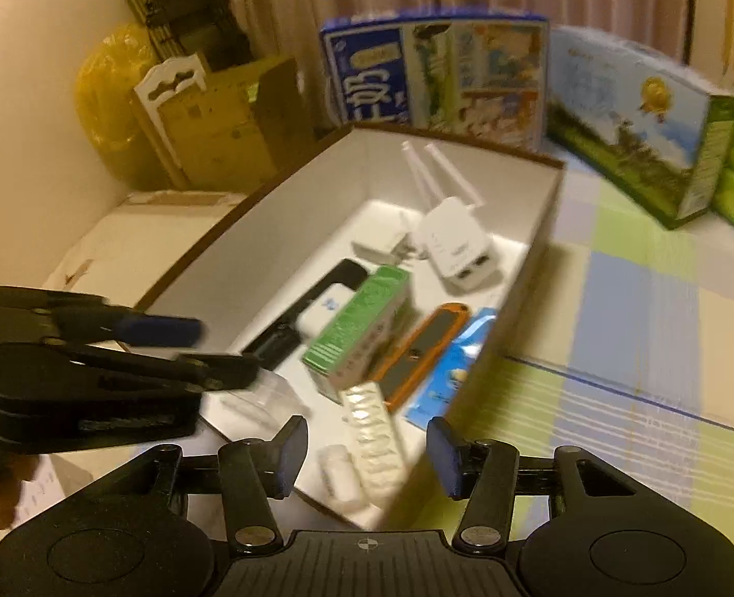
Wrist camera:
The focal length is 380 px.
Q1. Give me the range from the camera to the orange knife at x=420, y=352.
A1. Approximately 32cm.

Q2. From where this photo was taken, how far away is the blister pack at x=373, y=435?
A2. Depth: 26cm.

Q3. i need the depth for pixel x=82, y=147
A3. Maybe 112cm.

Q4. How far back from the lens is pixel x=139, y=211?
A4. About 124cm from the camera.

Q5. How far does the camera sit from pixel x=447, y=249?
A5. Around 37cm.

